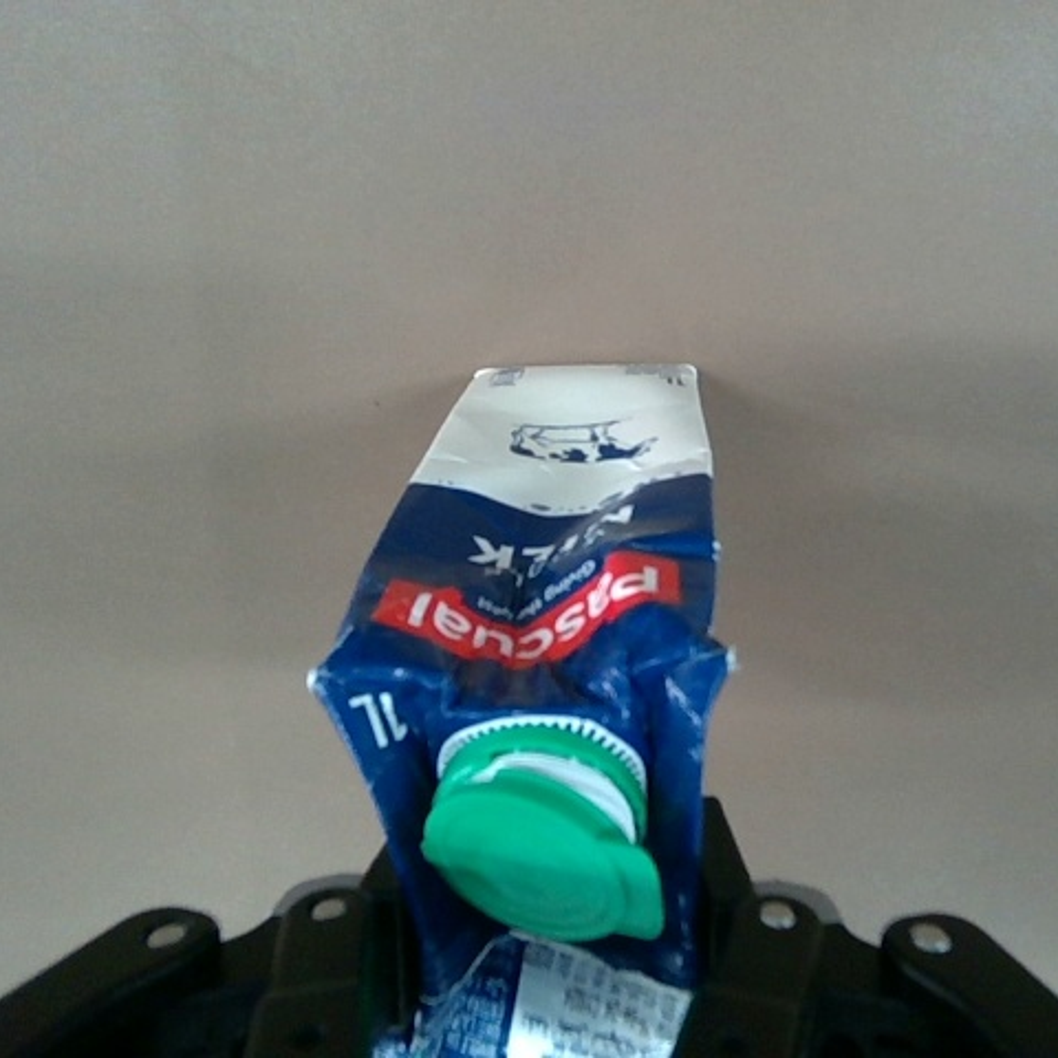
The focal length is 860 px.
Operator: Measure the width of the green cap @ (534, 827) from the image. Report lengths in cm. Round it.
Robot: Close to 3 centimeters.
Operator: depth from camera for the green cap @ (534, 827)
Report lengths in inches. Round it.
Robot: Roughly 4 inches.
